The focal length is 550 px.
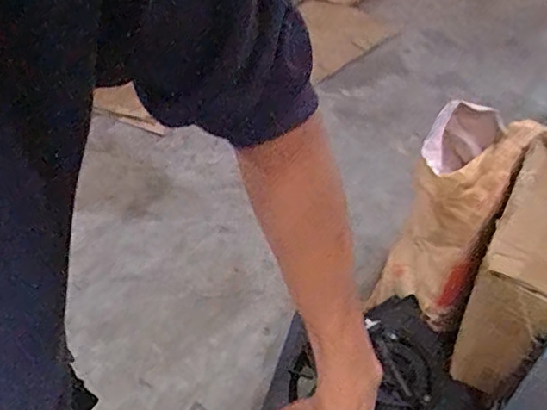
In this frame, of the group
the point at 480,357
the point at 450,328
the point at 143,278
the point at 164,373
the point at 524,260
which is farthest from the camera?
the point at 143,278

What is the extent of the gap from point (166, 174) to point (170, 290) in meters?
0.418

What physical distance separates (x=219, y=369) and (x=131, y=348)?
24.3 cm

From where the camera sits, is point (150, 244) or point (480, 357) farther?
point (150, 244)

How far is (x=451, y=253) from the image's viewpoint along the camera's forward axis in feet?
3.612

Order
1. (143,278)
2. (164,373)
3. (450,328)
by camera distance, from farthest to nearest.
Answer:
(143,278) > (164,373) > (450,328)

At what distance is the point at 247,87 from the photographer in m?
0.349

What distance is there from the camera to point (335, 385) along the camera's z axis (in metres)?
0.392

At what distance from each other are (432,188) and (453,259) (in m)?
0.163

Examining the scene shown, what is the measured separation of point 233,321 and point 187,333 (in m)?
0.121

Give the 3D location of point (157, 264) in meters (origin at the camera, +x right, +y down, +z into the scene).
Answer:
(-0.335, 0.172, 1.578)

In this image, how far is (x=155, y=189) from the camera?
5.728 ft

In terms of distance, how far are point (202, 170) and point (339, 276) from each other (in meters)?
1.391

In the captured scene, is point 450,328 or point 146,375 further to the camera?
point 146,375

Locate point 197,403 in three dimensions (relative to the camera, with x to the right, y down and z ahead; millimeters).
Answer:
(-180, 471, 1303)

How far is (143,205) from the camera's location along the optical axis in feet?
5.684

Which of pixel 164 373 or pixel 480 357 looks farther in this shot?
pixel 164 373

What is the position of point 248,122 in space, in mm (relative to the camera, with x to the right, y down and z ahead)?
(-17, -55, 366)

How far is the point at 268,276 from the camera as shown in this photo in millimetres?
1481

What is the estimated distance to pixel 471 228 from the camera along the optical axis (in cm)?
104.9

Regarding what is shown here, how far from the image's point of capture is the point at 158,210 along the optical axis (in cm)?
169.1

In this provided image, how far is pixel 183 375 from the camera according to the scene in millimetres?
1339

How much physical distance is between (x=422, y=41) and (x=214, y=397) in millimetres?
1672
